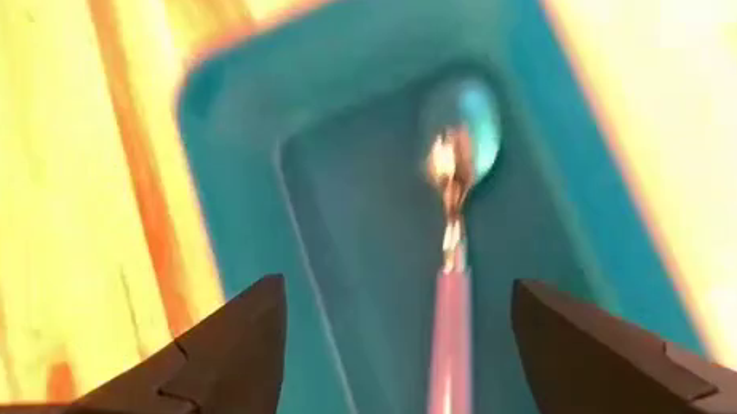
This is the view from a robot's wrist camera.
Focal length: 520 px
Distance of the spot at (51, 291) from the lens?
~26.0 cm
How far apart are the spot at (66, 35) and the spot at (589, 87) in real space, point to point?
~27.2 cm
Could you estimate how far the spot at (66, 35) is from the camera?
~28.5 cm
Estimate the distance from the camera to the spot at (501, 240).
~21.1 cm
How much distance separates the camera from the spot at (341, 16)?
~21.7 cm
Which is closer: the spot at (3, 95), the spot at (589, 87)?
The spot at (589, 87)
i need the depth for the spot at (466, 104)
~21.8 cm
